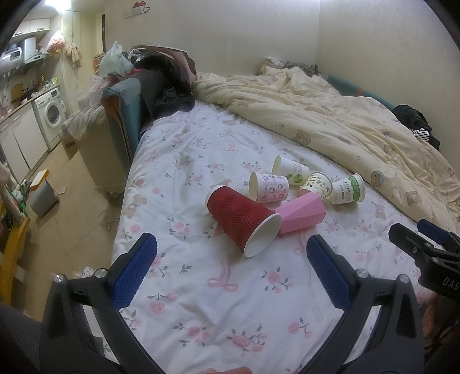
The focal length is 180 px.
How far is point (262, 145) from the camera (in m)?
0.567
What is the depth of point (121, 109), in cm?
39.6
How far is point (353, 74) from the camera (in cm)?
101.4
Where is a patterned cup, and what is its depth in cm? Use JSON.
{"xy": [318, 183], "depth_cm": 35.5}
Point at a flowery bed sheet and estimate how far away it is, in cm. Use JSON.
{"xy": [206, 307], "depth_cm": 21.1}
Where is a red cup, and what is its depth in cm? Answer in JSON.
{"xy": [249, 223], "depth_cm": 25.0}
